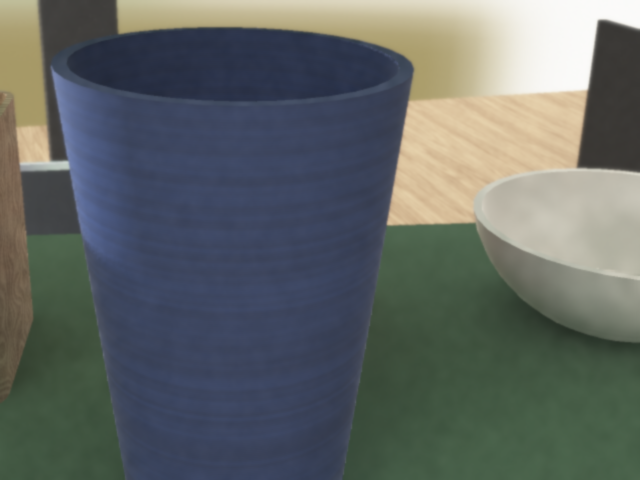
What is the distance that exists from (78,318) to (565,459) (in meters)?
0.164

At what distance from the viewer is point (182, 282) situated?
0.186 metres

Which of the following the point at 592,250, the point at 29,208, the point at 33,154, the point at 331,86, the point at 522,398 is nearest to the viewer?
the point at 331,86

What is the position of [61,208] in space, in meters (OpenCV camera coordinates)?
(-0.312, -0.038, 1.182)

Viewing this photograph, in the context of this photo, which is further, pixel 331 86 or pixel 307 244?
pixel 331 86

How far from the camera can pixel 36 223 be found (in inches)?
46.43

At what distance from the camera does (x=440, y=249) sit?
1.287ft

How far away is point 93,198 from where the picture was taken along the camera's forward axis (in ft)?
0.623

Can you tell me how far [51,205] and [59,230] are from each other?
3.2 cm

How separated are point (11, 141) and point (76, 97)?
12.1 cm

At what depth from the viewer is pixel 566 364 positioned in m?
0.309

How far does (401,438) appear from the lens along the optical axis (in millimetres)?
268

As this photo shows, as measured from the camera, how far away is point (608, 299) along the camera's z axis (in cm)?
29.2

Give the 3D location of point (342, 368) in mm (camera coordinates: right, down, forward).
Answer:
(5, 28, 210)

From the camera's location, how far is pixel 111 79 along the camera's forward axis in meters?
0.220

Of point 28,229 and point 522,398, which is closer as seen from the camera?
point 522,398

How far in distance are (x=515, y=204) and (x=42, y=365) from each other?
0.591 ft
